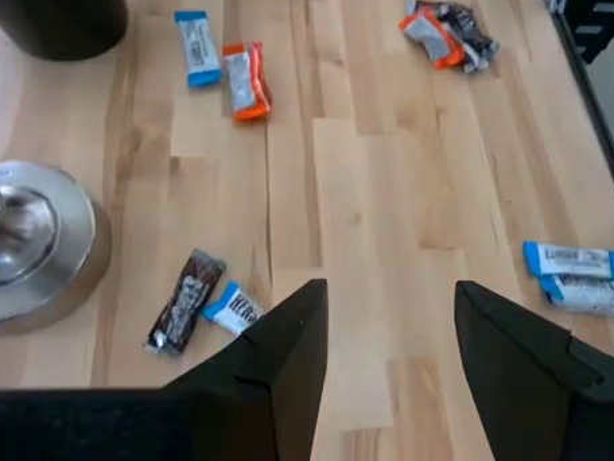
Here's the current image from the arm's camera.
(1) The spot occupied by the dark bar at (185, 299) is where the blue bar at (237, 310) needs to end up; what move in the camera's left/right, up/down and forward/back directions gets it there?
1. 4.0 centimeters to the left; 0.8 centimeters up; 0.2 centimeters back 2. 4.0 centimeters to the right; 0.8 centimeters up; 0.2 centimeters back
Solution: 1.
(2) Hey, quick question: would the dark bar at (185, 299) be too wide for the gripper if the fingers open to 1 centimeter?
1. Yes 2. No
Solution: 1.
